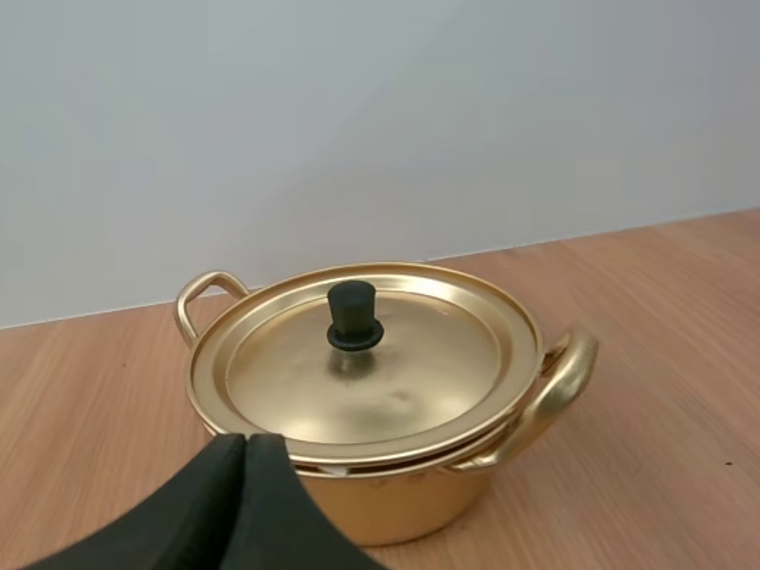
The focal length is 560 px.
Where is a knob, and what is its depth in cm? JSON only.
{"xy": [354, 315], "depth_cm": 24.7}
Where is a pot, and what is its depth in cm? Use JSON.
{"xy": [400, 498], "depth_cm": 21.9}
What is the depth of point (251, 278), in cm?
50.0
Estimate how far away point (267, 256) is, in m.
0.490
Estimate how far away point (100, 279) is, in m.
0.490
